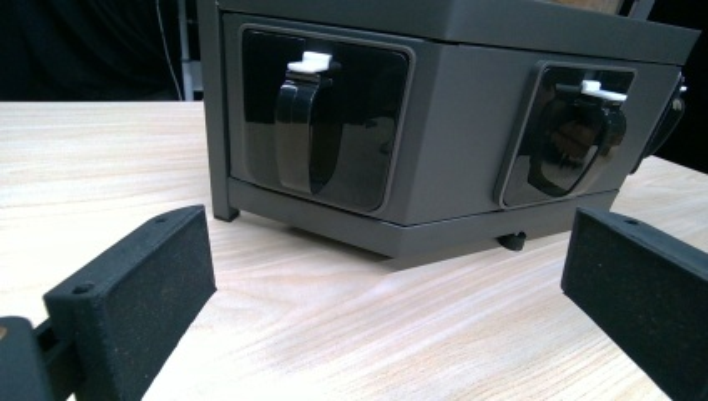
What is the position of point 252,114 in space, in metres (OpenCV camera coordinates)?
(-0.057, -0.049, 0.204)

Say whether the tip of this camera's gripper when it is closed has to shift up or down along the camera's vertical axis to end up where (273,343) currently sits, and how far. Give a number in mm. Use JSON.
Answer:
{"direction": "down", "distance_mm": 59}

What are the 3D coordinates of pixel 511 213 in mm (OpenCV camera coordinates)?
(106, 8, 242)

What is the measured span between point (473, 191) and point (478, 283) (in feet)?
0.190

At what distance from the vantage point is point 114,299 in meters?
0.062

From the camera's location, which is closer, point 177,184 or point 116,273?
point 116,273

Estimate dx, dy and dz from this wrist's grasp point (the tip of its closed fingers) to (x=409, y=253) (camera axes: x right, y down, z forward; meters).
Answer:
(0.024, 0.023, 0.103)

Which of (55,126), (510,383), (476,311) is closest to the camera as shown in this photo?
(510,383)

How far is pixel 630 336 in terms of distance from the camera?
3.01 inches

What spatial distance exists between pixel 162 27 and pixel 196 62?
0.252 metres

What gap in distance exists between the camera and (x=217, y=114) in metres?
0.216

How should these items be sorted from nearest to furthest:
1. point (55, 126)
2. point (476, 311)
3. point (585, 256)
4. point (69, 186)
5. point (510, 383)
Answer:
point (585, 256)
point (510, 383)
point (476, 311)
point (69, 186)
point (55, 126)

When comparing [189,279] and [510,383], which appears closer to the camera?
[189,279]

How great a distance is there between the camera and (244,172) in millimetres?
229

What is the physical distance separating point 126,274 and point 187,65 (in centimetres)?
204.9

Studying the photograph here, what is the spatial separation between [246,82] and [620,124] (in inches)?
8.04

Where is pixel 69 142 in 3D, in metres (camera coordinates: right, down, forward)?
(-0.268, -0.055, 0.340)

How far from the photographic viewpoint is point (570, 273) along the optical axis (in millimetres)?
93

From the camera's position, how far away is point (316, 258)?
230 millimetres

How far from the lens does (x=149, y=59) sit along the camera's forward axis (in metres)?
1.922

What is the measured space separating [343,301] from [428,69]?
12.6cm

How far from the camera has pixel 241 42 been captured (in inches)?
7.44

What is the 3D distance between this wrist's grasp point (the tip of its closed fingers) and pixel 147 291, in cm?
6.6

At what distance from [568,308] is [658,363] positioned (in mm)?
160

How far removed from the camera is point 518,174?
8.63 inches

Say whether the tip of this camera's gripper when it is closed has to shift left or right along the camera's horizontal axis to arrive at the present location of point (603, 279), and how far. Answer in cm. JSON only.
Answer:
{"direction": "right", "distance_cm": 4.7}

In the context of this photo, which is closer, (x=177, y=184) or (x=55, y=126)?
(x=177, y=184)
